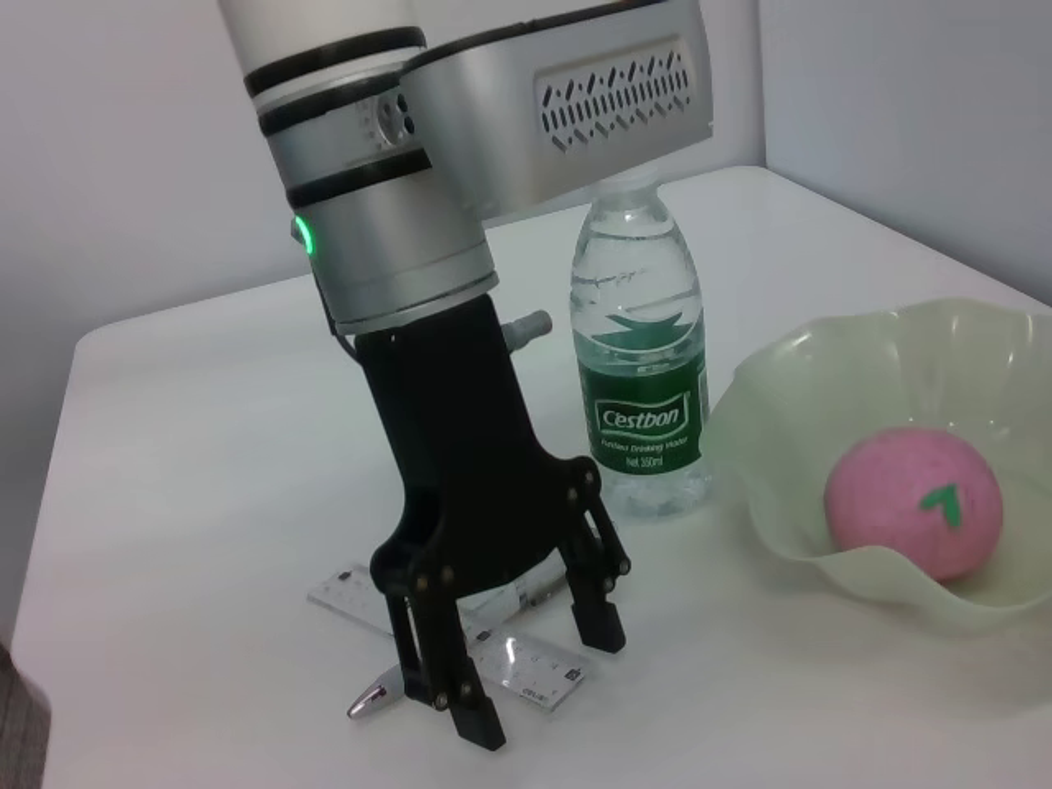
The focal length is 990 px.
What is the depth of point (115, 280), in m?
0.782
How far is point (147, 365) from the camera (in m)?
0.714
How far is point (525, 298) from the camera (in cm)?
72.1
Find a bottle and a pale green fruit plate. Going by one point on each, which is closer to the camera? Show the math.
Bottle: at (636, 316), depth ≈ 42.6 cm
Pale green fruit plate: at (962, 369), depth ≈ 49.2 cm
Comparison: 42.6 < 49.2
Closer: bottle
